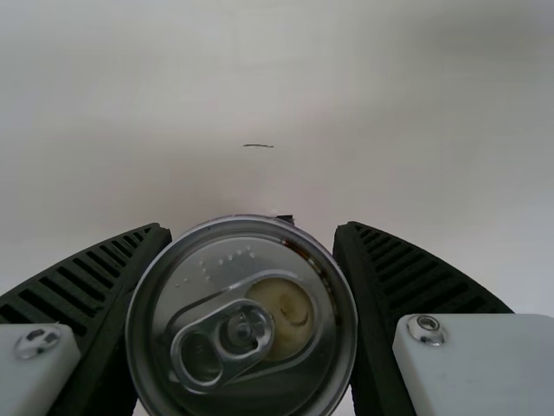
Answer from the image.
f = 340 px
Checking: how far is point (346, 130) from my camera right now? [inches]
10.4
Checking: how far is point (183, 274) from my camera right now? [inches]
3.6
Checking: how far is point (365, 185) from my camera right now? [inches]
10.1
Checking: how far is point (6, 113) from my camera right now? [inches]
9.8
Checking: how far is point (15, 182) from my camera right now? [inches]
9.5
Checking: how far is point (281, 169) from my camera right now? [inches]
10.0
